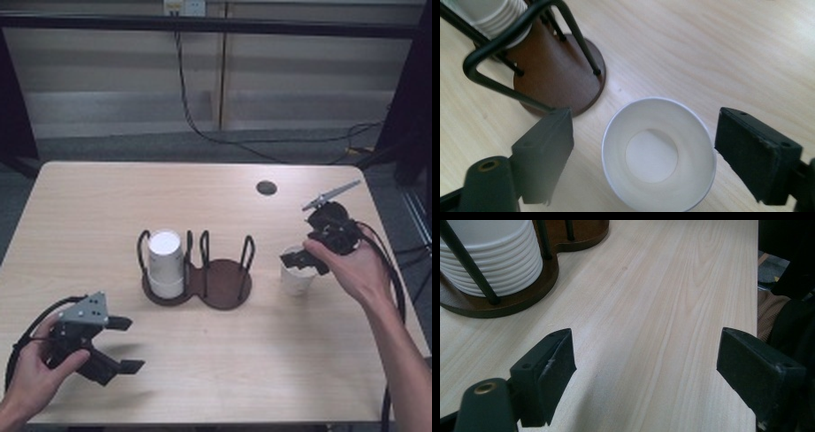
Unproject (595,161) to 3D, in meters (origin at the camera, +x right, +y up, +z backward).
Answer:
(-0.033, -0.058, -0.198)

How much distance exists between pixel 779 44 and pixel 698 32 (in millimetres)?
90

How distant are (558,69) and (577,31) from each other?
0.301 feet

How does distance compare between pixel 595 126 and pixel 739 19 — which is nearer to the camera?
pixel 595 126

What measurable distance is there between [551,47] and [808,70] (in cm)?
28.8

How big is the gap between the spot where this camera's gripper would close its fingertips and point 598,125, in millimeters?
106

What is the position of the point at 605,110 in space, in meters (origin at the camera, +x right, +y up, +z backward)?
(-0.023, -0.006, -0.213)

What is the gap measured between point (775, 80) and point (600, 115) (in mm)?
194

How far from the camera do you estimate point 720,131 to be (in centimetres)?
9.5

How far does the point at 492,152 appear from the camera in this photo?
0.210m

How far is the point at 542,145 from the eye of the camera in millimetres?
65

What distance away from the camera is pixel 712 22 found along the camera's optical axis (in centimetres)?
23.3

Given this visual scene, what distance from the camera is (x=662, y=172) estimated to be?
0.190 metres

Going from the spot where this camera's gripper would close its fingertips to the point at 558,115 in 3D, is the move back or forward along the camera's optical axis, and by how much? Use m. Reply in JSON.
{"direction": "back", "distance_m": 0.026}

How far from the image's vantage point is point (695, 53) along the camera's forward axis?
8.80 inches

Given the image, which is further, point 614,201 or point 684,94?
point 684,94

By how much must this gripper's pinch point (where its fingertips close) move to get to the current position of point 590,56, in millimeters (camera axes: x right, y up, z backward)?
(-43, 51, -64)

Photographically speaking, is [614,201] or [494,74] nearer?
[614,201]

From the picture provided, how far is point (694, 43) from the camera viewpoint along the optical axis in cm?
22.7

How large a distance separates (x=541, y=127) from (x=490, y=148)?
0.183 metres

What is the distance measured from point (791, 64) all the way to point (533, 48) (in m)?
0.296

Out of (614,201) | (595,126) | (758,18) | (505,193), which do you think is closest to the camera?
(505,193)

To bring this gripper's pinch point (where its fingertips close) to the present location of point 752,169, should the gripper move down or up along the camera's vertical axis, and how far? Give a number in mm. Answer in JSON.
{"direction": "down", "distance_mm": 18}

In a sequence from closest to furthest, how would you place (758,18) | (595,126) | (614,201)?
(614,201) < (595,126) < (758,18)

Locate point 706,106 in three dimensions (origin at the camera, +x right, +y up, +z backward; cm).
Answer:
(8.4, -0.1, -20.5)

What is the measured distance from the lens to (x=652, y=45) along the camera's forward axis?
231 millimetres

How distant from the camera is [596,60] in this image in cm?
21.9
